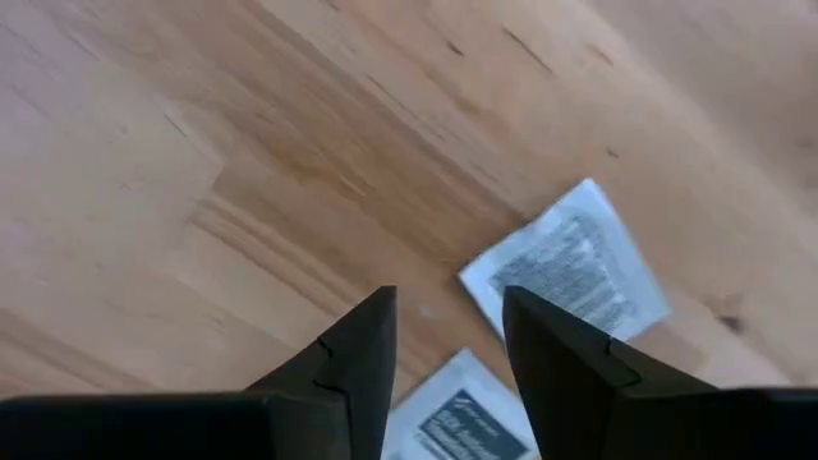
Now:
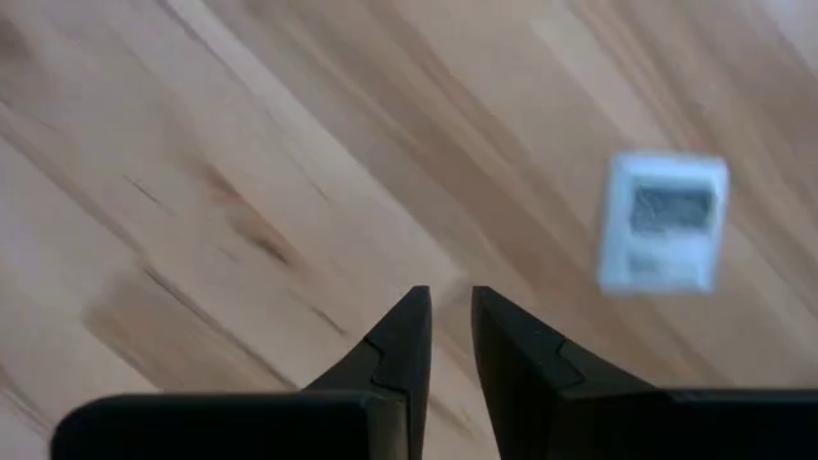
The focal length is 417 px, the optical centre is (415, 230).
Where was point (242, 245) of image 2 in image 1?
out of view
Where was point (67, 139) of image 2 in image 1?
out of view
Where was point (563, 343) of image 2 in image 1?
on the gripper
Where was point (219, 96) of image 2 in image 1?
out of view
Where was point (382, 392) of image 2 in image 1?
on the gripper
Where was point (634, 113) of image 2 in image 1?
hidden
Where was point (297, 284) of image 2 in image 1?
out of view
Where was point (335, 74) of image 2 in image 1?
out of view
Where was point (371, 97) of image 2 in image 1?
out of view
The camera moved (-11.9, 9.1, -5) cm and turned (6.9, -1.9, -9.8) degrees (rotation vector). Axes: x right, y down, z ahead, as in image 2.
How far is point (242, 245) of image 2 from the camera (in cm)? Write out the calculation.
Same point in image 1: out of view, so can't triangulate
Depth ≈ 17.4 cm
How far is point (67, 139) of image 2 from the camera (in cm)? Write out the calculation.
Same point in image 1: out of view, so can't triangulate
Depth ≈ 16.6 cm
